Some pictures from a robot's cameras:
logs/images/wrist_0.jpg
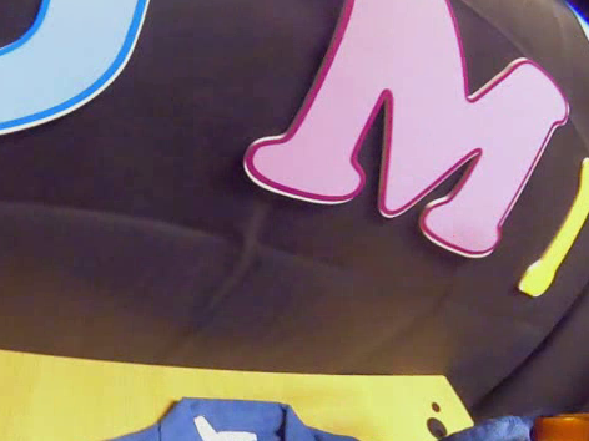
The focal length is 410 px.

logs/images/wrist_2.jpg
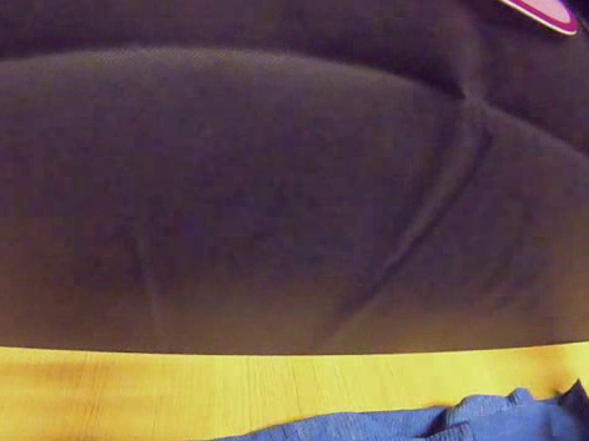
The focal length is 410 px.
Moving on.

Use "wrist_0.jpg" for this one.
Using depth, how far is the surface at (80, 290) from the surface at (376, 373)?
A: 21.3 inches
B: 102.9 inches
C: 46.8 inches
A

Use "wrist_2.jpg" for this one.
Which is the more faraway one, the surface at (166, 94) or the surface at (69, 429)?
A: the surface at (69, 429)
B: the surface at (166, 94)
A

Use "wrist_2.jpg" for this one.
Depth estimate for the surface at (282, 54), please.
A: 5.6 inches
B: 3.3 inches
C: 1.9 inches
A

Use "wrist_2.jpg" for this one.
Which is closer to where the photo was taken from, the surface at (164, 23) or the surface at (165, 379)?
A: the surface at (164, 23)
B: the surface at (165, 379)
A

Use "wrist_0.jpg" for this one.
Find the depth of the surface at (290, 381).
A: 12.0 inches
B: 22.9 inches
B

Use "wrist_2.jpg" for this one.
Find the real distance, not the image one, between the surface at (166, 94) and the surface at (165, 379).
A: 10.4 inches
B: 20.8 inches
A

